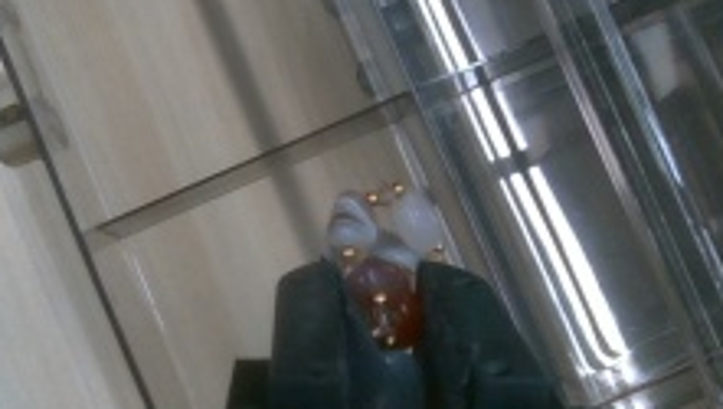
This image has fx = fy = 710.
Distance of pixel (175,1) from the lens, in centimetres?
22.1 centimetres.

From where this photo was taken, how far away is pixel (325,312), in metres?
0.088 metres.

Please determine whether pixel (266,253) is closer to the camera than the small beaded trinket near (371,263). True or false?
False.

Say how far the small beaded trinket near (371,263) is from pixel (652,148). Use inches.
2.1 inches.

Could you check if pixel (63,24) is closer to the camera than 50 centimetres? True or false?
True.

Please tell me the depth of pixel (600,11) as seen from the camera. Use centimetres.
12.2 centimetres.

